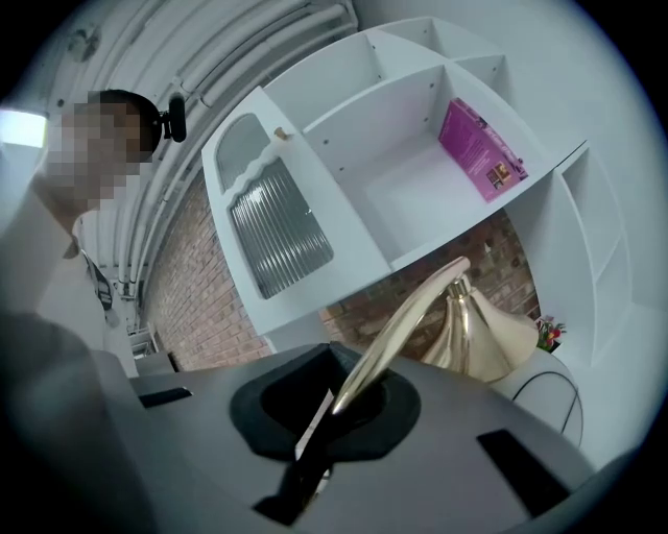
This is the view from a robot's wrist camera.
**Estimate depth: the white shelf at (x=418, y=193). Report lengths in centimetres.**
40.9 cm

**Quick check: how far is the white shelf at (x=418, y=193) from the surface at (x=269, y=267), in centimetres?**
44.6 cm

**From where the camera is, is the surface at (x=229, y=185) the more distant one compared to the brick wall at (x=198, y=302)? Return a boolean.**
false

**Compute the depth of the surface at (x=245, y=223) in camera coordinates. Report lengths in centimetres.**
31.0 cm

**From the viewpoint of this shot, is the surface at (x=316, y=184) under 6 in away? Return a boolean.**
false

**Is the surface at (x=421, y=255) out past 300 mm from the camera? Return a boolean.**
false

